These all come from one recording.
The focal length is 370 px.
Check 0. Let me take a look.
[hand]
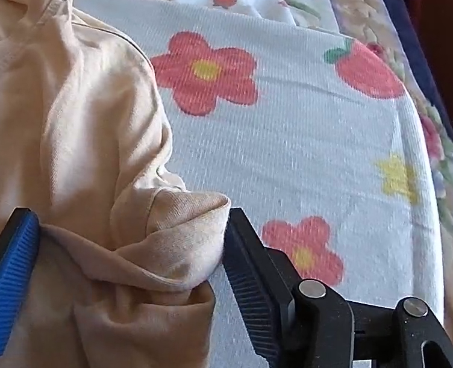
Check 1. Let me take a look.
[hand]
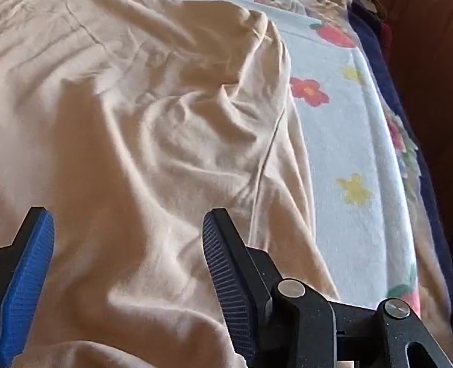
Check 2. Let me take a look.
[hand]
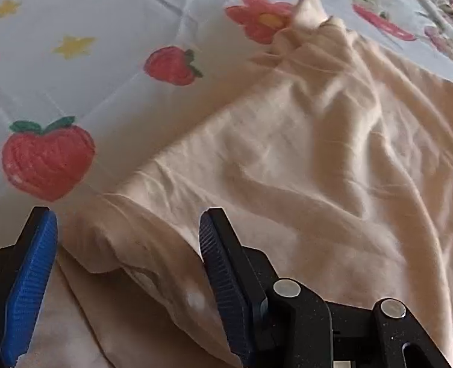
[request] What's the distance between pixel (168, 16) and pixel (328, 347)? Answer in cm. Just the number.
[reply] 25.7
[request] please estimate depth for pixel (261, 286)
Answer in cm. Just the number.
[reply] 8.5
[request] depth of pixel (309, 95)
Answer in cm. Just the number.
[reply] 19.6
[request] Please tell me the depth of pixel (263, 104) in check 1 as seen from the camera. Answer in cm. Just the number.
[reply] 22.2
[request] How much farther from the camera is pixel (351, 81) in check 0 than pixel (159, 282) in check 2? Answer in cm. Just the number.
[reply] 5.6
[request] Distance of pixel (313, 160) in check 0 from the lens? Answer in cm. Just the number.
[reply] 15.2
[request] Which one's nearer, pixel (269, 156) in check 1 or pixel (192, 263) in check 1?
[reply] pixel (192, 263) in check 1
